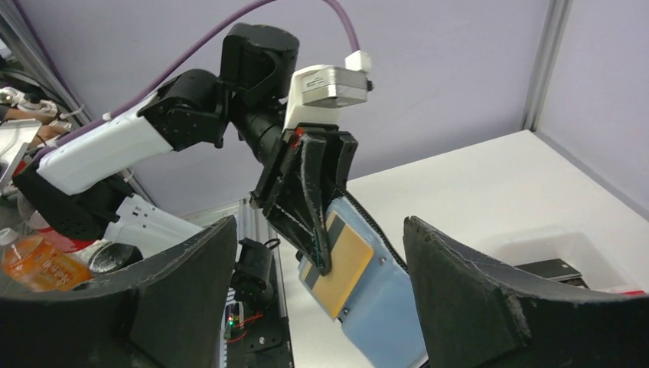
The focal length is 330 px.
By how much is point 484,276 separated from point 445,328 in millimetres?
30

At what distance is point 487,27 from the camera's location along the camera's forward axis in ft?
2.322

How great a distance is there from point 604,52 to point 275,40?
68.6 cm

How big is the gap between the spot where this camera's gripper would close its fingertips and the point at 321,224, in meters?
0.143

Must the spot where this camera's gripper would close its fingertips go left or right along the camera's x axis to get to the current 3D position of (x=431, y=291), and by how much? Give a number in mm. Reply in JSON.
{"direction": "right", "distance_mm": 39}

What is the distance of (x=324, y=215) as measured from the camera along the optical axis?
0.296m

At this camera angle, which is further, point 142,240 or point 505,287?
point 142,240

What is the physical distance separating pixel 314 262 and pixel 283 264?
16.73 inches

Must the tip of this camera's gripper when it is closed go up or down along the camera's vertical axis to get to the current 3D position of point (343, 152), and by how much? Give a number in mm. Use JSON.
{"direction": "up", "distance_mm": 46}

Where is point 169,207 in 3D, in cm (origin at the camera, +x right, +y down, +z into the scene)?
(-40.2, 5.8, 86.5)

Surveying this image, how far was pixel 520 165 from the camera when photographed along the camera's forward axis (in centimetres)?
77.8

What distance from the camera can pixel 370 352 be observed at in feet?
0.888

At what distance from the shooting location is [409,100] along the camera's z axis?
2.593 ft

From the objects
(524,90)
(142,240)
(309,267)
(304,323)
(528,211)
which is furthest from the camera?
(524,90)

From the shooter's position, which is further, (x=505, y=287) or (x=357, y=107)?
(x=357, y=107)

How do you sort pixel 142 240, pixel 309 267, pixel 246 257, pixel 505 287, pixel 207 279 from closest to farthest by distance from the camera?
pixel 505 287 → pixel 207 279 → pixel 309 267 → pixel 142 240 → pixel 246 257

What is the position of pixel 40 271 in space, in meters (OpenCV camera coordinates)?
(-0.579, 0.177, 0.673)

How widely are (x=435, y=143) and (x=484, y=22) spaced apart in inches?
11.95

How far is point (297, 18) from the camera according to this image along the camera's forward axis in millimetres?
634

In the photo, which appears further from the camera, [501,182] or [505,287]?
[501,182]

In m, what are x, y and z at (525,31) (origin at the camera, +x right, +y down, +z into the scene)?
(0.450, -0.340, 0.729)

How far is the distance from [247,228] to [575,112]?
800 mm

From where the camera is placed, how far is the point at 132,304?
0.069 meters

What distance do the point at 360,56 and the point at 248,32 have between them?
4.32 inches

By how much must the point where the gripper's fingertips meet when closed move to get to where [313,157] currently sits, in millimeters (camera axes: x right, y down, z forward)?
(-6, -40, 130)

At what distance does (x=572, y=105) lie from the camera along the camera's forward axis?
29.07 inches

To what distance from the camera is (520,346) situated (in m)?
0.063
